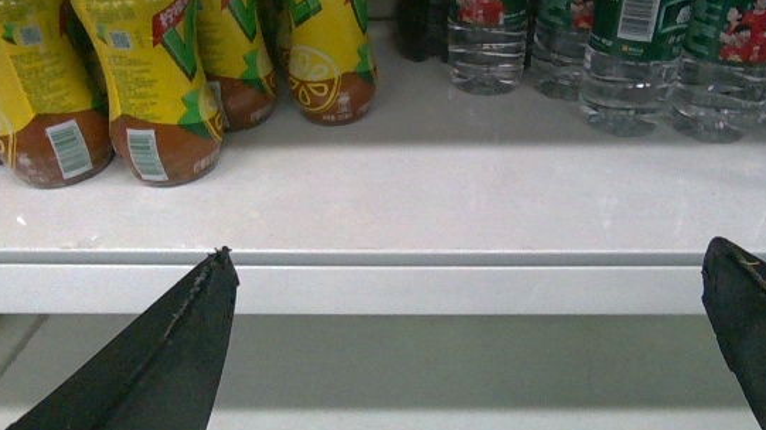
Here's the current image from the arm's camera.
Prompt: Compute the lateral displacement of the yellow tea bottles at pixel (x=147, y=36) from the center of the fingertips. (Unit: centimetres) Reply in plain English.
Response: The arm's lateral step to align the jaws with the yellow tea bottles at pixel (x=147, y=36) is 15.3 centimetres left.

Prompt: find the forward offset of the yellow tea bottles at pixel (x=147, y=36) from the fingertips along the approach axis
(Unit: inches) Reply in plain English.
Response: Looking down the gripper's axis, the fingertips are behind the yellow tea bottles at pixel (x=147, y=36) by 8.8 inches.

